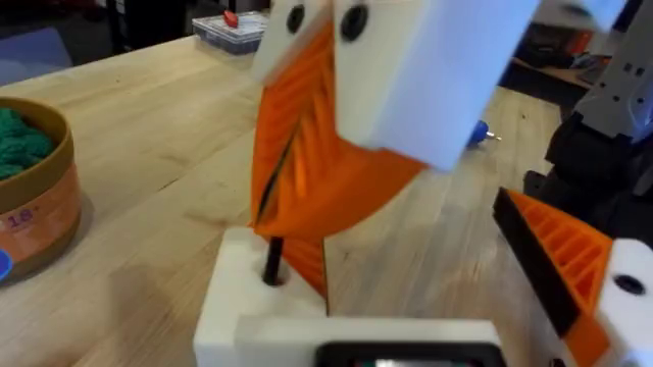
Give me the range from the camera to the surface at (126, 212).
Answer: Measured from the camera, the surface at (126, 212) is 0.371 metres away.
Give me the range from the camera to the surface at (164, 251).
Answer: Measured from the camera, the surface at (164, 251) is 0.341 metres away.
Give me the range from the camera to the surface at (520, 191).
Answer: Measured from the camera, the surface at (520, 191) is 0.538 metres away.
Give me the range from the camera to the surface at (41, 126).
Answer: Measured from the camera, the surface at (41, 126) is 0.322 metres away.
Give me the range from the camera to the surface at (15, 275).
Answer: Measured from the camera, the surface at (15, 275) is 0.288 metres away.
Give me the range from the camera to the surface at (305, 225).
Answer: Measured from the camera, the surface at (305, 225) is 0.124 metres away.
